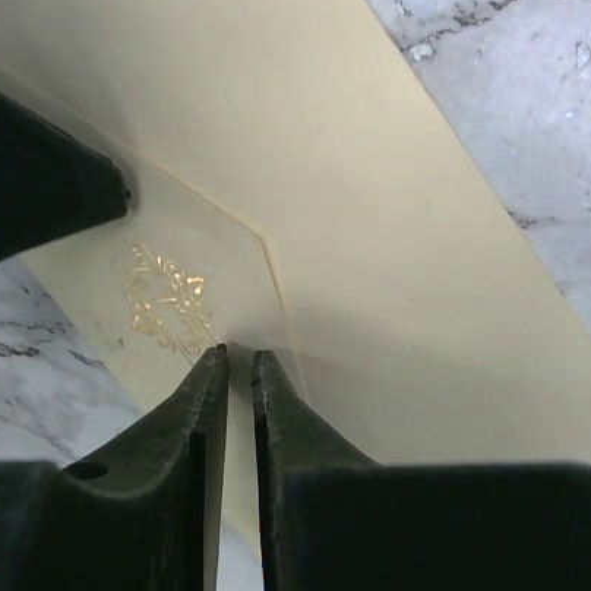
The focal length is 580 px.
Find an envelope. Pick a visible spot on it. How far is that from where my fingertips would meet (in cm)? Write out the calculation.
Where the fingertips would meet: pixel (243, 366), depth ≈ 14.9 cm
Envelope: pixel (227, 60), depth ≈ 13.4 cm
Forward = object depth − fingertip depth = 13.4 − 14.9 = -1.5 cm
Right of the fingertips ≈ -0.3 cm
Down from the fingertips ≈ -7.3 cm
Straight-line distance = √(forward² + right² + down²) = √((-1.5)² + (-0.3)² + (-7.3)²) = 7.5 cm
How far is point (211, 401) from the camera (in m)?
0.113
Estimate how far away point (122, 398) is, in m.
0.167
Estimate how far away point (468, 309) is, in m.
0.139
